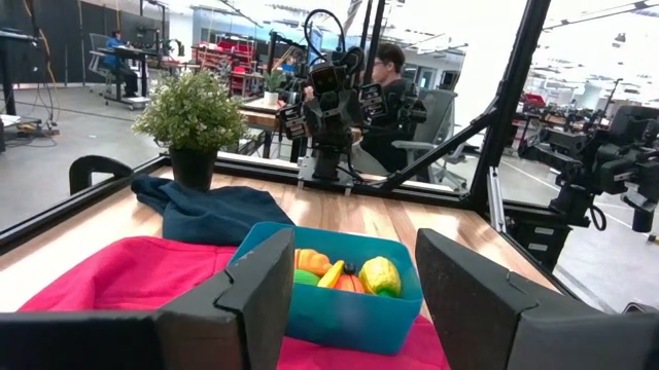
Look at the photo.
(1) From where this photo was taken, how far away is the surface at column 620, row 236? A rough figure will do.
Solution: About 364 centimetres from the camera.
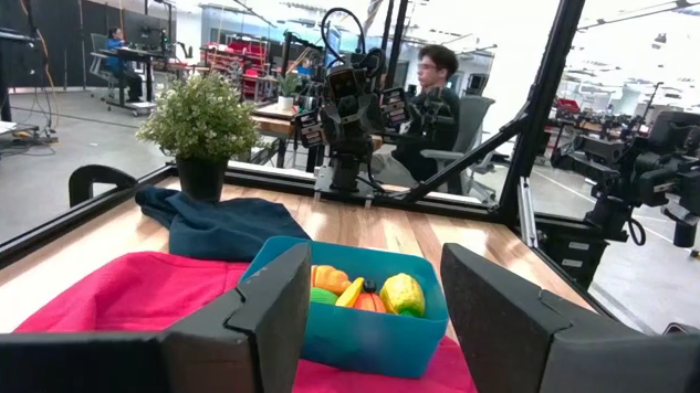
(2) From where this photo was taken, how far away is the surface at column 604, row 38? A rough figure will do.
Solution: About 465 centimetres from the camera.
